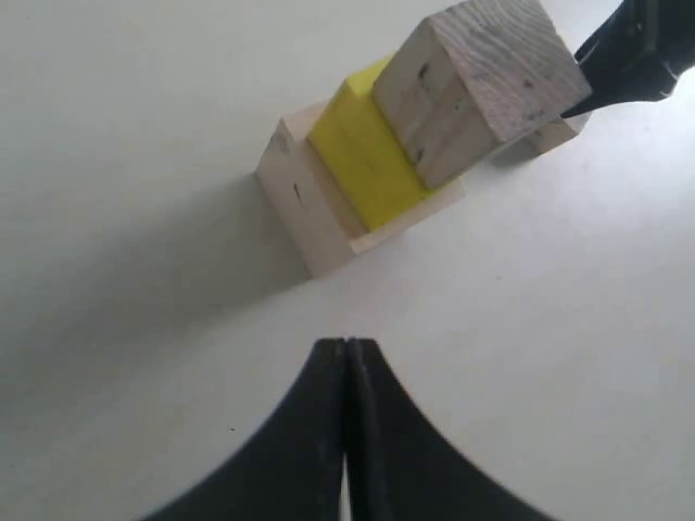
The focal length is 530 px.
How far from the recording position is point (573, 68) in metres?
0.189

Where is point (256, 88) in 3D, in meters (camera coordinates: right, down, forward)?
(-0.059, -0.099, 0.358)

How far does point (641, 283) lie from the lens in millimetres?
426

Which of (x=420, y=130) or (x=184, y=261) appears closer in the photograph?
(x=420, y=130)

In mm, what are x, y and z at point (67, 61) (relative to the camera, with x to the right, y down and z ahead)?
(-166, -104, 322)

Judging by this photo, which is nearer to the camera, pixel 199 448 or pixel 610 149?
pixel 199 448

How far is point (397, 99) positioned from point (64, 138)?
0.211m

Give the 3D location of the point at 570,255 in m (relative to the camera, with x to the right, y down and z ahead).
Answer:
(0.172, 0.015, 0.410)

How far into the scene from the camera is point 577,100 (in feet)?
0.607

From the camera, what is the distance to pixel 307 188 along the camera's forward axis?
11.08 inches

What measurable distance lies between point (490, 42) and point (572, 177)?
28.6cm

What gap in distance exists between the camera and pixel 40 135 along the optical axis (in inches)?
12.08

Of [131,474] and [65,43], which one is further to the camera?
[65,43]

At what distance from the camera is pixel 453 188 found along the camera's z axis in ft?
0.943

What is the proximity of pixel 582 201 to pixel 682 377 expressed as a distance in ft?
0.508

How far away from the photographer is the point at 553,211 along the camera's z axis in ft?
1.362

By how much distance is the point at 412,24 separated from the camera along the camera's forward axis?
41.5 cm

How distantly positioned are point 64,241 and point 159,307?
62 mm

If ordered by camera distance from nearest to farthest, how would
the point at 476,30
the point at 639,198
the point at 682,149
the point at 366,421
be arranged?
1. the point at 366,421
2. the point at 476,30
3. the point at 639,198
4. the point at 682,149

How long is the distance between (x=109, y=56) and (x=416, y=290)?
24.4 cm

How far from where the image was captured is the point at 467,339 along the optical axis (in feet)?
1.193

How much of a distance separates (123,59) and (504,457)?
0.351 meters

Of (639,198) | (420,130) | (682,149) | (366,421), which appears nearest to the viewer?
(366,421)
